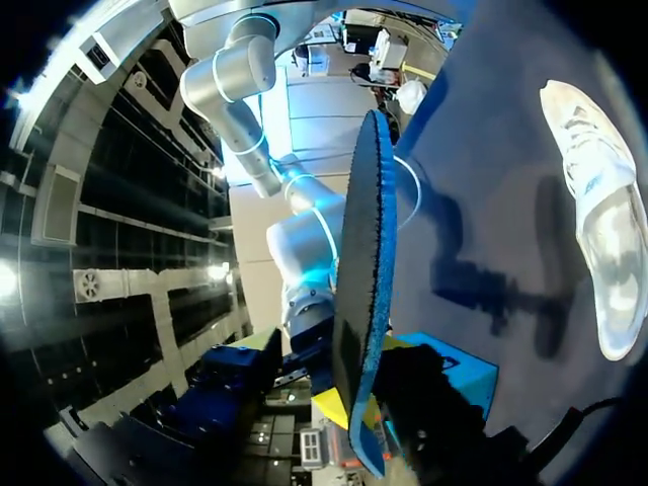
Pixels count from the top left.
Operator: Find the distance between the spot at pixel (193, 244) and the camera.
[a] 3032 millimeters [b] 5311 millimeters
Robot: b
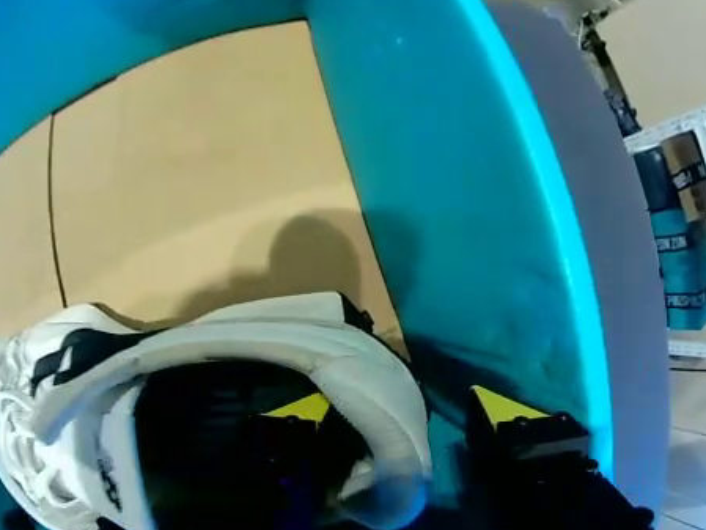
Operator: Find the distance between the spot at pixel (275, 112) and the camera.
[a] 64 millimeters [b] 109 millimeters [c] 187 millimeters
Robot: c
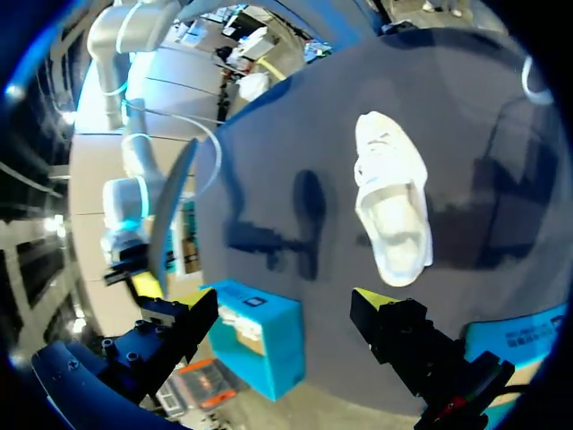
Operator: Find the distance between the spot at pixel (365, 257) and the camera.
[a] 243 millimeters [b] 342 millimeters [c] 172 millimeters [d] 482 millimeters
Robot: b
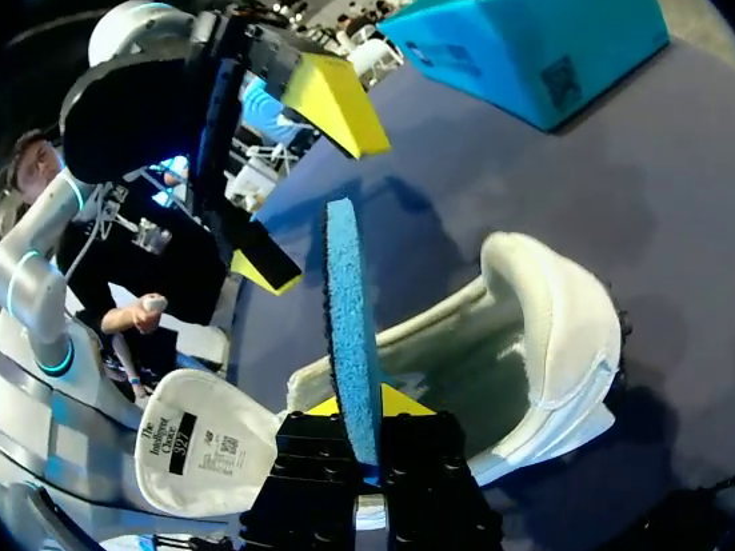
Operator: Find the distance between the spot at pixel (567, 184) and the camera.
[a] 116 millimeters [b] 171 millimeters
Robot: b
